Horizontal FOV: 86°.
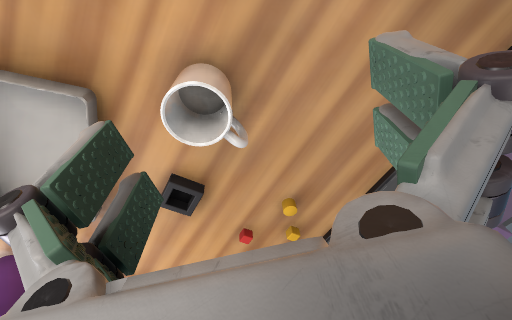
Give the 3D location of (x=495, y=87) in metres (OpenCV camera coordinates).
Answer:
(0.053, -0.016, 0.061)

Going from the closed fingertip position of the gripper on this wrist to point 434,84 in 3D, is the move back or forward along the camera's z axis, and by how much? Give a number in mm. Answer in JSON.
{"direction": "back", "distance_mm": 56}

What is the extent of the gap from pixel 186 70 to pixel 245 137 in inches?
3.80

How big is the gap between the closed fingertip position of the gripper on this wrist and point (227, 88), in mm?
179

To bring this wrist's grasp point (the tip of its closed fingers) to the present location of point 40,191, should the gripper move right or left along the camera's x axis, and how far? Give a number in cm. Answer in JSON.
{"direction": "left", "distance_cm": 6.6}

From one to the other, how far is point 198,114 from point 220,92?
8.9 cm

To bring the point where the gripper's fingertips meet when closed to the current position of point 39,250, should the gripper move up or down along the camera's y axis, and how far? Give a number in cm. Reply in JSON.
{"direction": "down", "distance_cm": 3.3}

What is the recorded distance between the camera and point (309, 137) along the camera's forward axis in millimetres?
379

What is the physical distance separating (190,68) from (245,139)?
0.317 ft

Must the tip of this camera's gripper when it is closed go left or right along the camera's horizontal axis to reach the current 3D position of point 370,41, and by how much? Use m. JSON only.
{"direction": "right", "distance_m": 0.047}

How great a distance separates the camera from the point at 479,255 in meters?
0.03

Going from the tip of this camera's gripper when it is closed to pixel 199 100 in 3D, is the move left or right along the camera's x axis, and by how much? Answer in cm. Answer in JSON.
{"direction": "left", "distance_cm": 6.5}

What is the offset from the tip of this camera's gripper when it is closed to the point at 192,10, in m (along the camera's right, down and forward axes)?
(-0.062, -0.141, 0.156)

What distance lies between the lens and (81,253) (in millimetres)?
69

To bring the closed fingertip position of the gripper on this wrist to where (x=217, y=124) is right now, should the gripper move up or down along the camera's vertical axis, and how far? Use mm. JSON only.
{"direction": "up", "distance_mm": 27}

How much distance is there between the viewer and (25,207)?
78 millimetres

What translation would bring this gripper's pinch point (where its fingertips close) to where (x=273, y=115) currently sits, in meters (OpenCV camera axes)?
(0.026, -0.045, 0.229)

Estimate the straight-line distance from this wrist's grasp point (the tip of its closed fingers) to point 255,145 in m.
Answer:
0.25

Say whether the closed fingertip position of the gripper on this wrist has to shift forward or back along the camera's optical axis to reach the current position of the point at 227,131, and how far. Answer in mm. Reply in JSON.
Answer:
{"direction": "forward", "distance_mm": 156}

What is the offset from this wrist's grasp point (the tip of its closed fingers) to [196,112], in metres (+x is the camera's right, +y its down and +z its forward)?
(-0.070, -0.046, 0.213)
